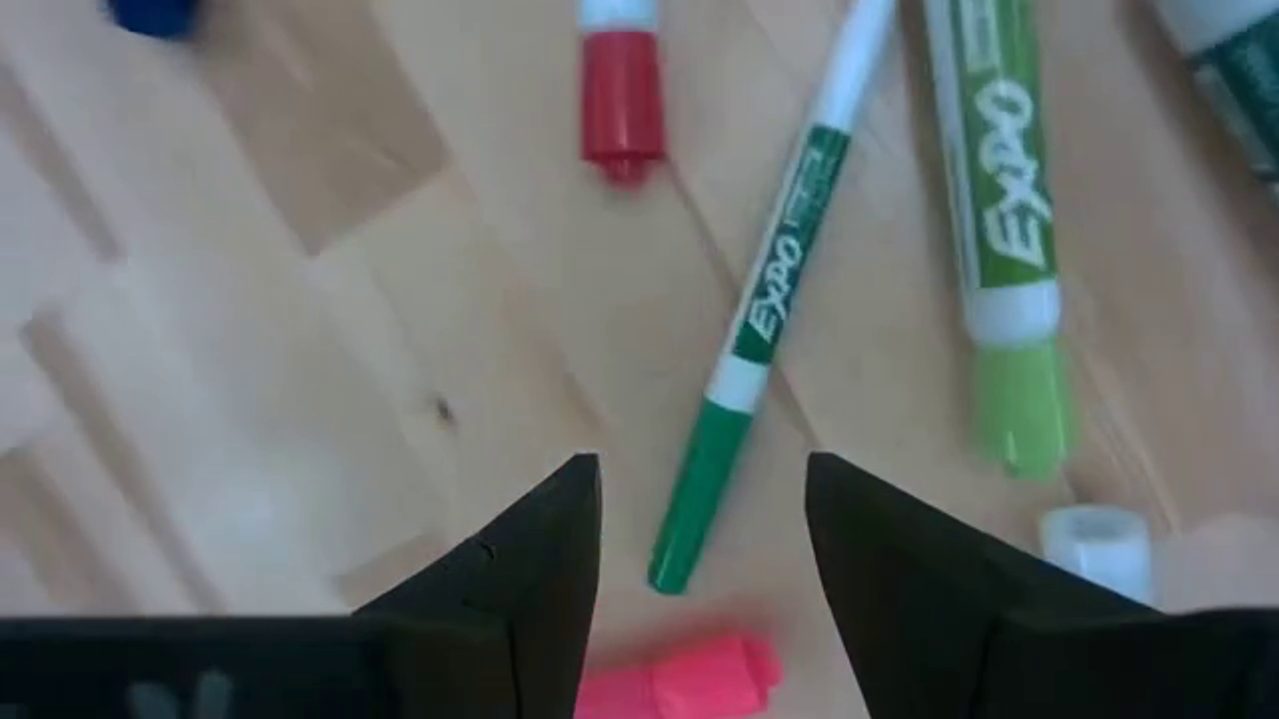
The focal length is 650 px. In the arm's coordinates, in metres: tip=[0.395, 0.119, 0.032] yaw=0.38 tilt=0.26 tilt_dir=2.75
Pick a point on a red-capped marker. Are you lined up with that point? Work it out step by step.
Red-capped marker: pixel (622, 70)
Spot straight below the gripper: (718, 425)
Error right in the picture ≈ -0.019 m
Error up in the picture ≈ 0.070 m
Picture right, in the arm's axes = (cos(yaw), sin(yaw)) = (cos(0.38), sin(0.38)) = (0.929, 0.371)
Picture up, in the arm's axes = (-sin(yaw), cos(yaw)) = (-0.371, 0.929)
Move = error right × picture right + error up × picture up = -0.019 × (0.929, 0.371) + 0.070 × (-0.371, 0.929) = (-0.044, 0.058) m
Target = tip + move = (0.395, 0.119) + (-0.044, 0.058) = (0.351, 0.177) m
Distance to move = √((-0.044)² + 0.058²) = 0.073 m
Lined up (within 0.02 m)? 0.073 ≥ 0.02, so no
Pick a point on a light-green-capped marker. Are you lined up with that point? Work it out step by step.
Light-green-capped marker: pixel (1000, 220)
Spot straight below the gripper: (718, 425)
Error right in the picture ≈ 0.050 m
Error up in the picture ≈ 0.042 m
Picture right, in the arm's axes = (cos(yaw), sin(yaw)) = (cos(0.38), sin(0.38)) = (0.929, 0.371)
Picture up, in the arm's axes = (-sin(yaw), cos(yaw)) = (-0.371, 0.929)
Move = error right × picture right + error up × picture up = 0.050 × (0.929, 0.371) + 0.042 × (-0.371, 0.929) = (0.031, 0.058) m
Target = tip + move = (0.395, 0.119) + (0.031, 0.058) = (0.426, 0.177) m
Distance to move = √(0.031² + 0.058²) = 0.066 m
Lined up (within 0.02 m)? 0.066 ≥ 0.02, so no
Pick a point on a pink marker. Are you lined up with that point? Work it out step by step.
Pink marker: pixel (680, 680)
Spot straight below the gripper: (718, 425)
Error right in the picture ≈ -0.007 m
Error up in the picture ≈ -0.061 m
Picture right, in the arm's axes = (cos(yaw), sin(yaw)) = (cos(0.38), sin(0.38)) = (0.929, 0.371)
Picture up, in the arm's axes = (-sin(yaw), cos(yaw)) = (-0.371, 0.929)
Move = error right × picture right + error up × picture up = -0.007 × (0.929, 0.371) + (-0.061) × (-0.371, 0.929) = (0.016, -0.059) m
Target = tip + move = (0.395, 0.119) + (0.016, -0.059) = (0.411, 0.060) m
Distance to move = √(0.016² + (-0.059)²) = 0.061 m
Lined up (within 0.02 m)? 0.061 ≥ 0.02, so no
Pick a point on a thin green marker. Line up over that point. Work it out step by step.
Thin green marker: pixel (760, 320)
Spot straight below the gripper: (718, 425)
Error right in the picture ≈ 0.008 m
Error up in the picture ≈ 0.023 m
Picture right, in the arm's axes = (cos(yaw), sin(yaw)) = (cos(0.38), sin(0.38)) = (0.929, 0.371)
Picture up, in the arm's axes = (-sin(yaw), cos(yaw)) = (-0.371, 0.929)
Move = error right × picture right + error up × picture up = 0.008 × (0.929, 0.371) + 0.023 × (-0.371, 0.929) = (-0.001, 0.024) m
Target = tip + move = (0.395, 0.119) + (-0.001, 0.024) = (0.394, 0.143) m
Distance to move = √((-0.001)² + 0.024²) = 0.024 m
Lined up to begin with (within 0.02 m)? 0.024 ≥ 0.02, so no
